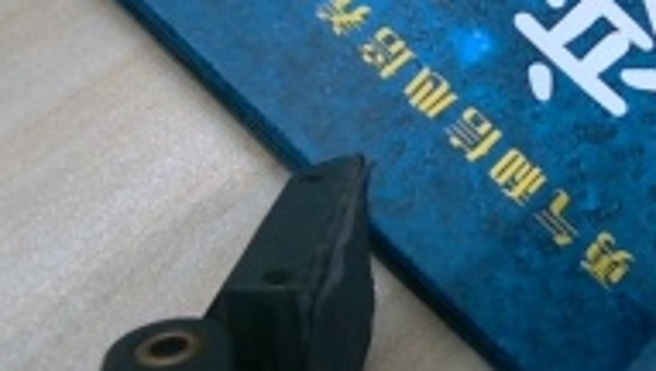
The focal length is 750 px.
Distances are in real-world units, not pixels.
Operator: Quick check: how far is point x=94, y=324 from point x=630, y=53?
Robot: 94 mm.
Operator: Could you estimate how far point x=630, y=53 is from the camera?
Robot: 122 mm.
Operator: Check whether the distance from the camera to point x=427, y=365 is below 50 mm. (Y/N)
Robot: N.
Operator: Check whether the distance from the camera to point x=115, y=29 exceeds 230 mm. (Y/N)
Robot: N.
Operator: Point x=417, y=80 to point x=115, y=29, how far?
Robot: 43 mm.
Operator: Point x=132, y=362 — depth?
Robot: 65 mm.
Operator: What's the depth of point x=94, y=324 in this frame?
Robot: 110 mm.
